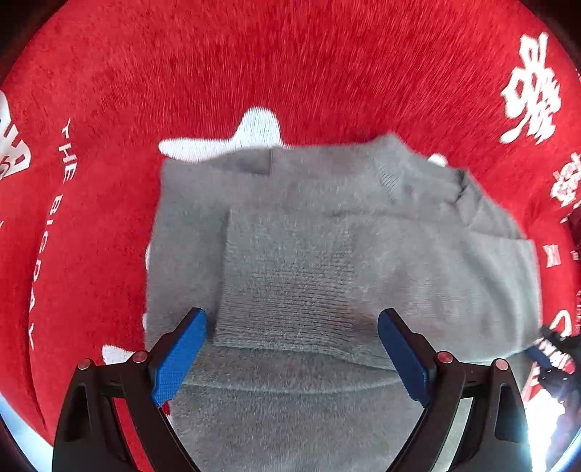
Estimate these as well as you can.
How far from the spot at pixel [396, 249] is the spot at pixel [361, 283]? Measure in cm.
4.0
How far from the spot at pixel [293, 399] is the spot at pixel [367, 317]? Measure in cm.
7.0
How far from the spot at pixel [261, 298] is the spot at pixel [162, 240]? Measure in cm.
8.1
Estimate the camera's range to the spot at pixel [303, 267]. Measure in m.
0.143
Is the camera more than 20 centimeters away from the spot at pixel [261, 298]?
No
